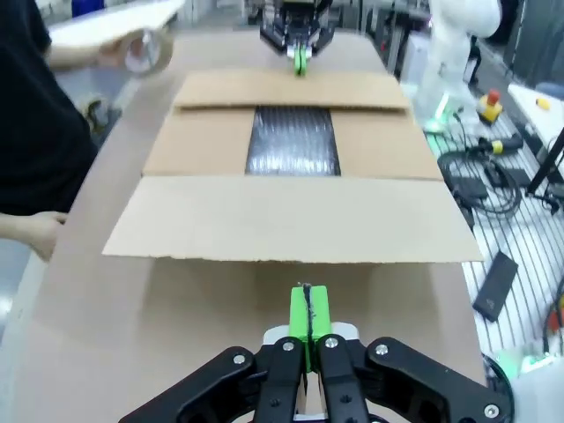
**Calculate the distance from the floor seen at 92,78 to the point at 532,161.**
That's roughly 332.9 cm.

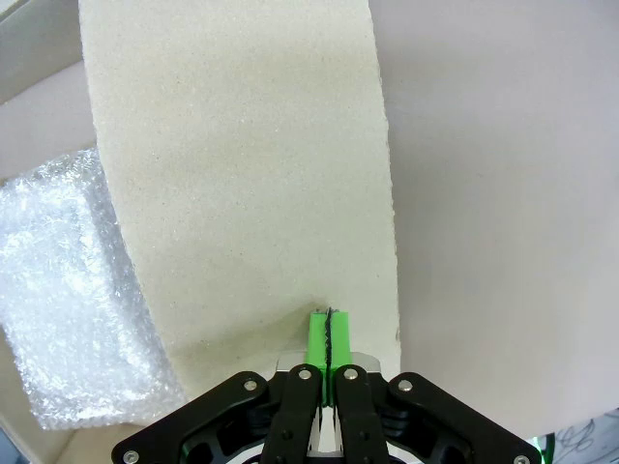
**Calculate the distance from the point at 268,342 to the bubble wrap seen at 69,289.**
That's roughly 19.4 cm.

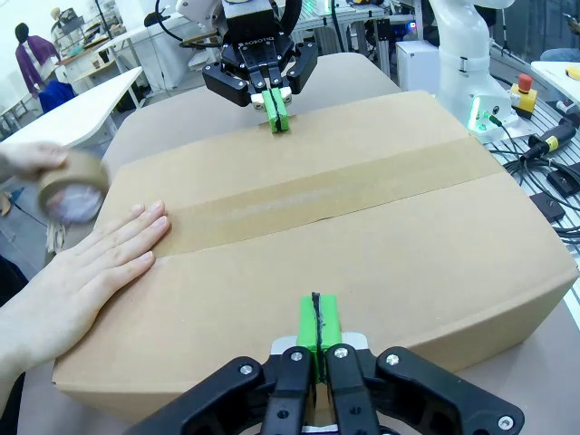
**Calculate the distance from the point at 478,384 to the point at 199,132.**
That's roughly 55.3 cm.

